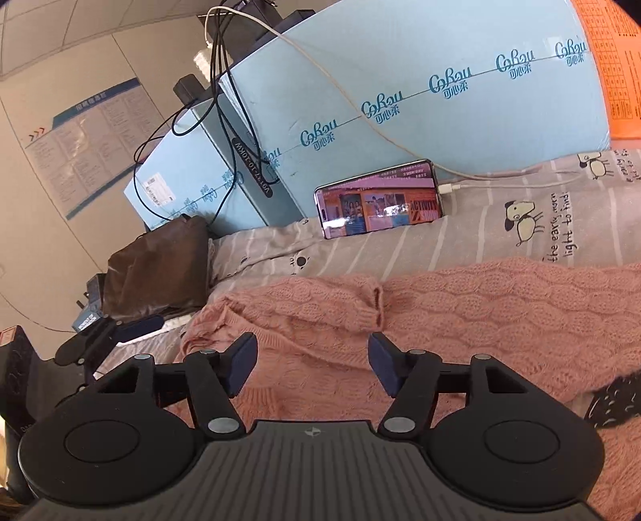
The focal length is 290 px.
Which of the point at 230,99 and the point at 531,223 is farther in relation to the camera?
the point at 230,99

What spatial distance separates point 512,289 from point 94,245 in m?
2.213

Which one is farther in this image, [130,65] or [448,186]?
[130,65]

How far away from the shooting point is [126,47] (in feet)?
5.758

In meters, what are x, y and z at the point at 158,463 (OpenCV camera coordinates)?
(-0.029, 0.037, 0.042)

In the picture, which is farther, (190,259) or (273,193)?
(273,193)

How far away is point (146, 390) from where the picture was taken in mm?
66

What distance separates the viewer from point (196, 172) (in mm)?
482

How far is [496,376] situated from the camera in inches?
2.92

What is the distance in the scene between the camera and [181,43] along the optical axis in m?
2.201

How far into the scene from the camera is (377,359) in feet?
0.364

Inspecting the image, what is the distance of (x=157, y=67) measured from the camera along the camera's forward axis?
2030 mm

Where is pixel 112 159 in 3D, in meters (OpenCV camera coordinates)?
(-1.487, -0.808, 1.783)

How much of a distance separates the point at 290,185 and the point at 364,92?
0.535 ft

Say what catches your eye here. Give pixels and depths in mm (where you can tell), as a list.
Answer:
- sleeve cuff (372, 303): 215 mm
- dark spotted cloth (616, 400)
- white charging cable (446, 189)
- sweater (461, 313): 179 mm
- brown bag (160, 264): 484 mm

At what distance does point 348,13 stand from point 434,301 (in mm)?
304

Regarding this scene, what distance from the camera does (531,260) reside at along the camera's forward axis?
0.170m

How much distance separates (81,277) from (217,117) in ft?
6.042
